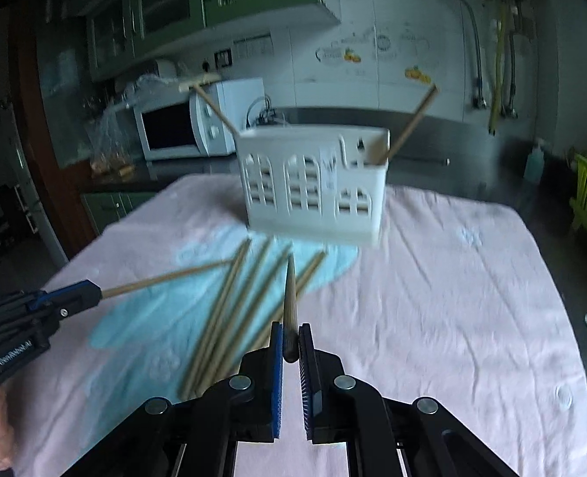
### What distance is the white cut-out utensil holder at pixel (314, 185) from the camera at? Reply in plain English.
The range from the camera to the white cut-out utensil holder at pixel (314, 185) is 321 mm.

### What's the camera's distance to the spot at (441, 337)? Reply in plain English.
The spot at (441, 337) appears at a camera distance of 215 mm.

### Which is farther from the spot the photo was taken from, the spot at (376, 244) or the spot at (433, 145)? Reply in plain English.
Between the spot at (376, 244) and the spot at (433, 145), the more distant from the lens is the spot at (433, 145).

### Guess how far the spot at (446, 405) is from the lens. Reply in plain English.
The z-distance from the camera to the spot at (446, 405) is 158 mm.

